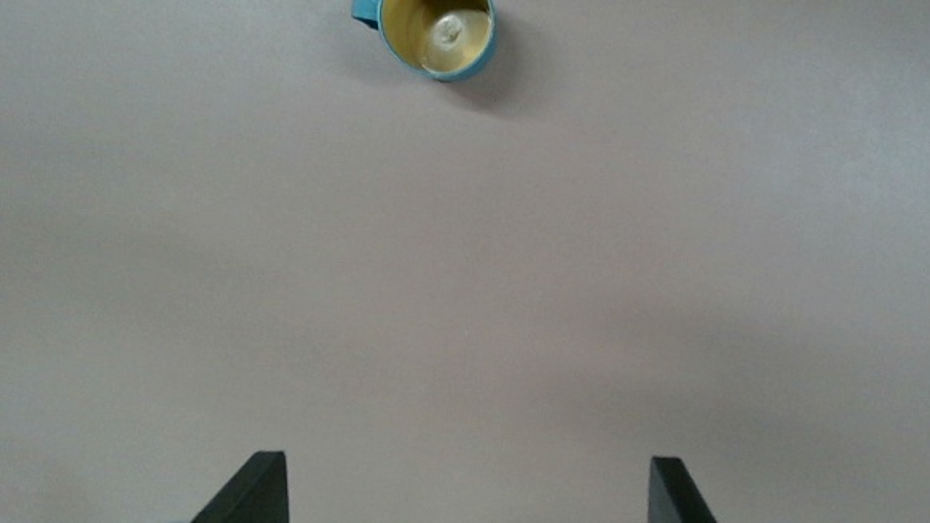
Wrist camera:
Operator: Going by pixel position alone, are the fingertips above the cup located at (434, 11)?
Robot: No.
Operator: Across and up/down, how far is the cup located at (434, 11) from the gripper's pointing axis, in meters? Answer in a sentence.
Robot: The alignment correction needed for the cup located at (434, 11) in the gripper's own frame is 0.053 meters to the left and 0.214 meters up.
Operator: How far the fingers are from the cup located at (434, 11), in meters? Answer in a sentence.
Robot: The separation between the fingertips and the cup located at (434, 11) measures 0.443 meters.
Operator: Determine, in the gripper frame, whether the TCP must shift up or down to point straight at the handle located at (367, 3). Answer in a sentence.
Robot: In the end effector's frame, pointing straight at the handle located at (367, 3) requires the gripper to move up.
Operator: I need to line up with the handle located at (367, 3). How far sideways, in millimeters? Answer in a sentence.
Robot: The arm's lateral step to align the jaws with the handle located at (367, 3) is 93 millimeters to the left.
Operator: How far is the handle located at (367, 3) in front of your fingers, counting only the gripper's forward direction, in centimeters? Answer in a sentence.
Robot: Measured along the approach axis, the fingertips are short of the handle located at (367, 3) by 30.9 centimeters.
